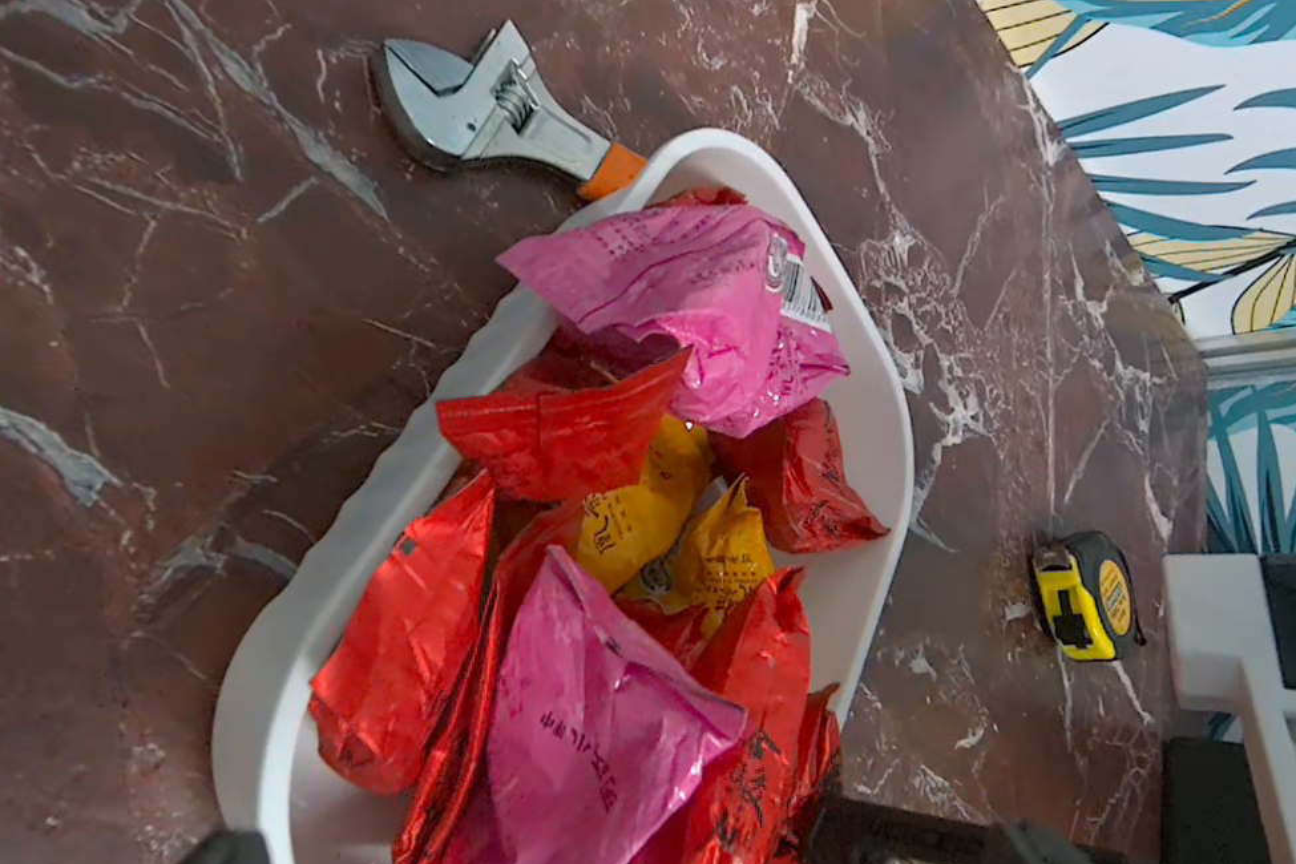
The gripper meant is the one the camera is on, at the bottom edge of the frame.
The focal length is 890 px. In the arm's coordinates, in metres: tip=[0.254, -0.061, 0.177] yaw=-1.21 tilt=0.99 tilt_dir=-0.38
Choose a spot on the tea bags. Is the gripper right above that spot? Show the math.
Tea bags: pixel (566, 750)
Spot straight below the gripper: (119, 693)
Gap right in the picture: about 0.059 m
Gap up in the picture: about -0.008 m
Picture right, in the arm's axes = (cos(yaw), sin(yaw)) = (cos(-1.21), sin(-1.21)) = (0.353, -0.936)
Picture up, in the arm's axes = (-sin(yaw), cos(yaw)) = (0.936, 0.353)
Move = gap right * picture right + gap up * picture up = 0.059 * (0.353, -0.936) + (-0.008) * (0.936, 0.353) = (0.013, -0.058) m
Target = tip + move = (0.254, -0.061) + (0.013, -0.058) = (0.267, -0.119) m
Distance to move = sqrt(0.013^2 + (-0.058)^2) = 0.059 m
Lined up (within 0.02 m)? 0.059 >= 0.02, so no
